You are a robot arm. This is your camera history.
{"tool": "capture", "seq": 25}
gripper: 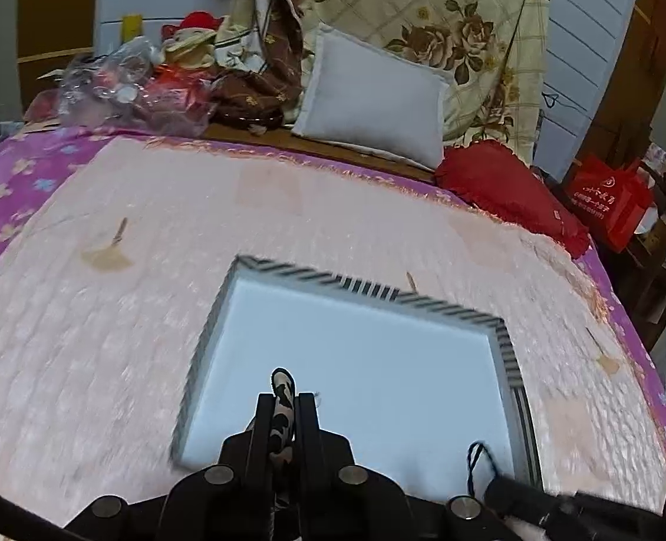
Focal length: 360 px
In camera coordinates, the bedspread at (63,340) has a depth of 27 cm.
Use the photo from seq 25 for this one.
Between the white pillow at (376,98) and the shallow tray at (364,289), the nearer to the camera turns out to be the shallow tray.
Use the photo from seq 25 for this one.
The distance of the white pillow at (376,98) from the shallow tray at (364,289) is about 68 cm.
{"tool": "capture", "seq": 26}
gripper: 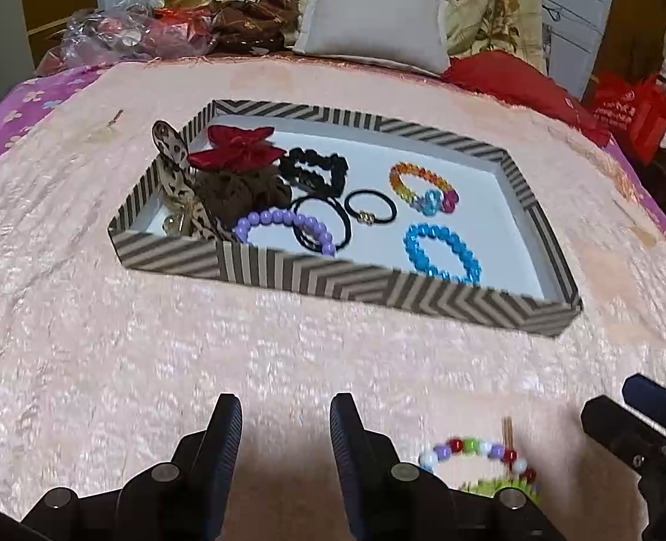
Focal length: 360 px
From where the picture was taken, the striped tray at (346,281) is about 21 cm away.
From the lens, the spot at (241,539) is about 13 cm away.
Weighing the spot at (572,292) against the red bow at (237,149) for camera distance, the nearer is the spot at (572,292).
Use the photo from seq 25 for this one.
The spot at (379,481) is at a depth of 7 cm.
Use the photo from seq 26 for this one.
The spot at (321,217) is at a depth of 28 cm.
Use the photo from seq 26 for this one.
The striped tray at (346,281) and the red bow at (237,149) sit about 17 cm from each other.
